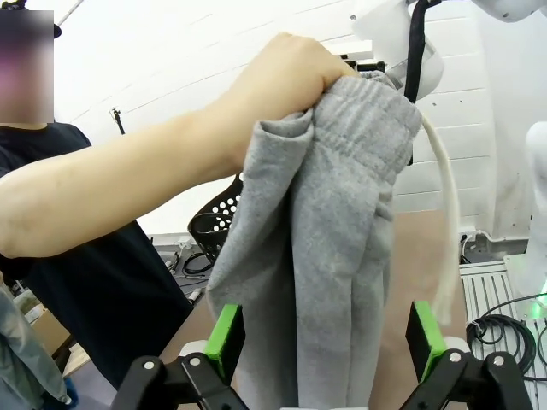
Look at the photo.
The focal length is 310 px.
Input: So how far away from us is the point at (198, 72) in this picture?
[A] 3.37 meters
[B] 1.88 meters
[C] 10.89 meters
[D] 6.06 meters
Output: B
Input: The point at (460, 97) — depth?
[A] 1.41 meters
[B] 2.53 meters
Output: A
Input: How far back from the lens is the point at (131, 86)?
[A] 2.09 meters
[B] 3.01 meters
Output: A
Input: Give the depth of the point at (268, 38) relative to the camera.
[A] 0.80 meters
[B] 1.65 meters
Output: B
Input: Under 3 meters from the camera, the point at (81, 354)?
[A] Yes
[B] No
Output: A
